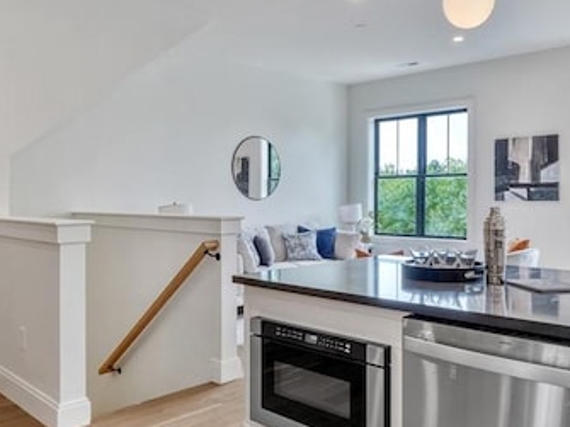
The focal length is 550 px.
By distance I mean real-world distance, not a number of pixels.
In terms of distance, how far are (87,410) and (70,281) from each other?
28.5 inches

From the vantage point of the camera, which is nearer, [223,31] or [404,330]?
[404,330]

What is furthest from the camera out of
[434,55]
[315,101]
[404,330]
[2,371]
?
[315,101]

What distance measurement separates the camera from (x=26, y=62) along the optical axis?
4007 mm

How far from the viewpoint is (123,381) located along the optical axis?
14.6 feet

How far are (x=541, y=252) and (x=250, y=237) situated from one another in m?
3.31

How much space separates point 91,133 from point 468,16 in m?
3.81

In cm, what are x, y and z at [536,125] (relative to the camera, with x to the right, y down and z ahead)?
(287, -101, 605)

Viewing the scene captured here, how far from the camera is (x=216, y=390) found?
3600 millimetres

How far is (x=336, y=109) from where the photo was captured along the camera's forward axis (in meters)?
7.99

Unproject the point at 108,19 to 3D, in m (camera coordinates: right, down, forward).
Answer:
(-1.38, -1.53, 4.35)

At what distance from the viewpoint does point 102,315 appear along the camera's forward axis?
15.1ft

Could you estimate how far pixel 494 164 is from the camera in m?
6.44

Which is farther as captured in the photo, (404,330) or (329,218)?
(329,218)

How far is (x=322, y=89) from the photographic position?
7787mm

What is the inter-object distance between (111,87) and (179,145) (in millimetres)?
1677

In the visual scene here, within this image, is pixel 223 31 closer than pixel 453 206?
Yes

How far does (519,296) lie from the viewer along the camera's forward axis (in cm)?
171

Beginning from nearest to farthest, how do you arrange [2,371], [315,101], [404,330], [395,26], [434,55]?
[404,330] < [2,371] < [395,26] < [434,55] < [315,101]

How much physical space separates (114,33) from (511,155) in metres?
4.47

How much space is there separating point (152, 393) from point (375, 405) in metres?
2.82

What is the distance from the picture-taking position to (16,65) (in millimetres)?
3966

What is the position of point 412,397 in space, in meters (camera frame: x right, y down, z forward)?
(0.39, 0.56, 1.69)
